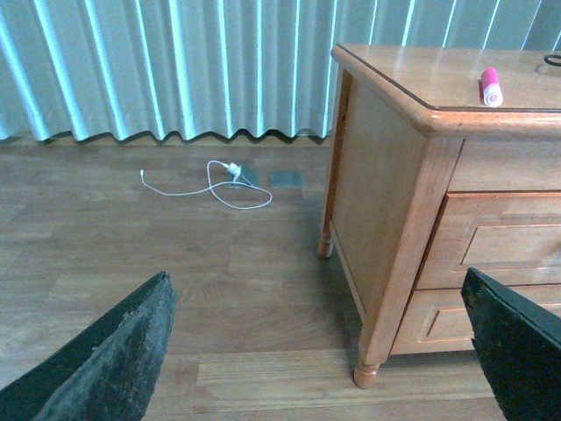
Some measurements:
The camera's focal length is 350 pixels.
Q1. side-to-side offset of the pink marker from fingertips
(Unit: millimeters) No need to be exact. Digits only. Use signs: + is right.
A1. +221

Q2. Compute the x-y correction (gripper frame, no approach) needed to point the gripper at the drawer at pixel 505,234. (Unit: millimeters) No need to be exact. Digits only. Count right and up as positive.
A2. (+266, -166)

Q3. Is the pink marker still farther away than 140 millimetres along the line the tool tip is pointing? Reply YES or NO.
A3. YES

